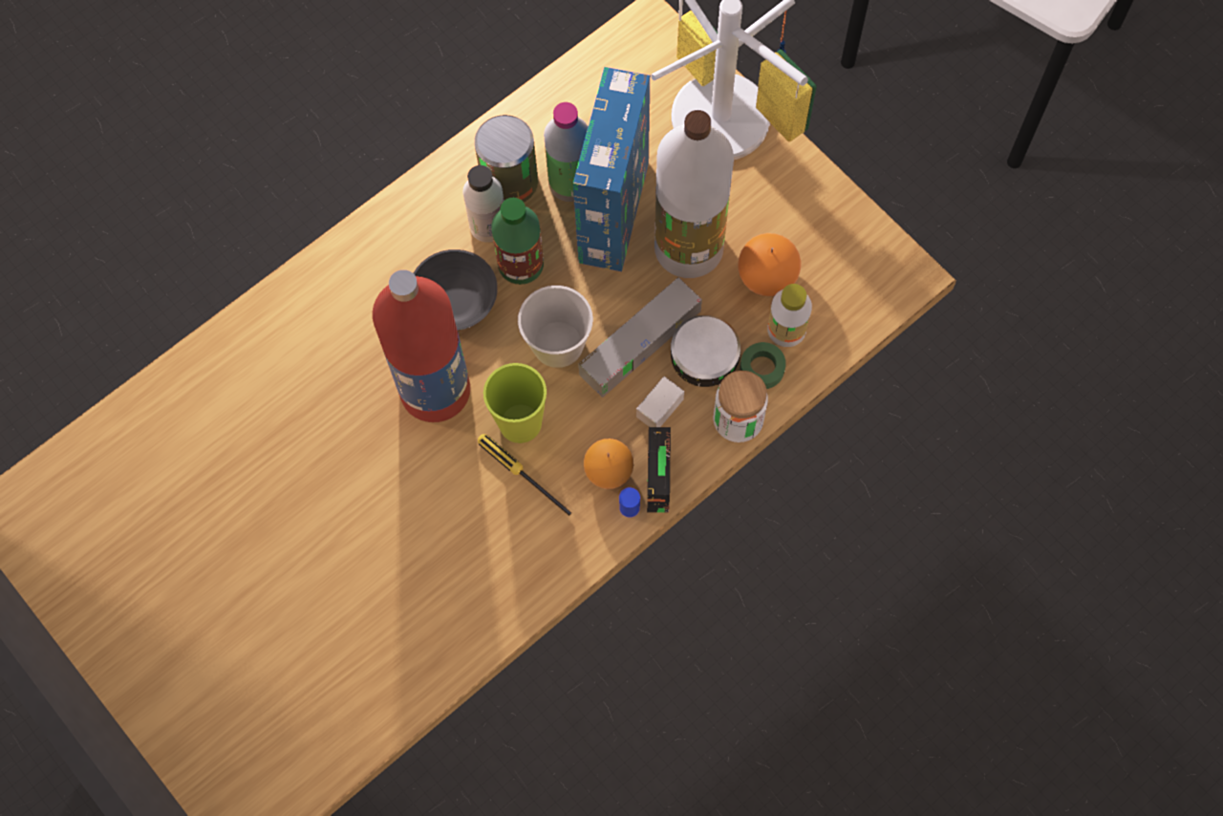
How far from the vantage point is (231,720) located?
1.934 m

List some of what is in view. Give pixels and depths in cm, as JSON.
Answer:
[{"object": "cup", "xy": [516, 400], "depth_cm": 205.2}, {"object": "box", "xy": [612, 168], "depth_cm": 194.2}]

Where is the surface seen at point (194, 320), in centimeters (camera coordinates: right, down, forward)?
(-77.5, -16.3, 312.6)

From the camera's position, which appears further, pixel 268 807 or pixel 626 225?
pixel 626 225

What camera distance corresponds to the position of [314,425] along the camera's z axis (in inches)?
81.13

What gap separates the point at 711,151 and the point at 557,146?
0.805ft

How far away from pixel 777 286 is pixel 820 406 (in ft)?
3.320

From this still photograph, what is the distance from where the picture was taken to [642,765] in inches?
111.27

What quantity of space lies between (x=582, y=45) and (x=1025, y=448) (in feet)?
4.038

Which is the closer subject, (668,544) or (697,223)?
(697,223)

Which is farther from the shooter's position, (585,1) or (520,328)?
(585,1)

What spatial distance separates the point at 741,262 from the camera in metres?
2.074

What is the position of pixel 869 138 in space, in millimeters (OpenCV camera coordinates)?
(499, -521, 3245)

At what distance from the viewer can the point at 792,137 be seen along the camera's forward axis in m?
2.053

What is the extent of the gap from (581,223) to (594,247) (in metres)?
0.063

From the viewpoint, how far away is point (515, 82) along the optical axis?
3.298 meters

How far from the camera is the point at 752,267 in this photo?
206.0 centimetres

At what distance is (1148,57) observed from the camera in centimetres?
330.0
